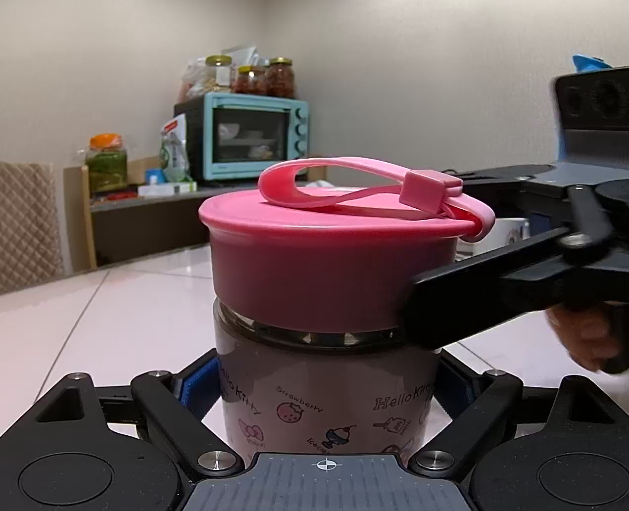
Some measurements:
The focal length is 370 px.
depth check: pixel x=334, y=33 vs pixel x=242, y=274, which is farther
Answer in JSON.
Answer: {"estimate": "pixel x=334, y=33"}
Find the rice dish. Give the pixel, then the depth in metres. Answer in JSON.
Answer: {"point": null, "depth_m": null}
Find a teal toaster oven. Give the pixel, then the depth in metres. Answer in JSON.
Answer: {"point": [250, 140], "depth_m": 1.248}
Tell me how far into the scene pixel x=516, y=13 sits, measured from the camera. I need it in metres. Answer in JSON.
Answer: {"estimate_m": 0.779}
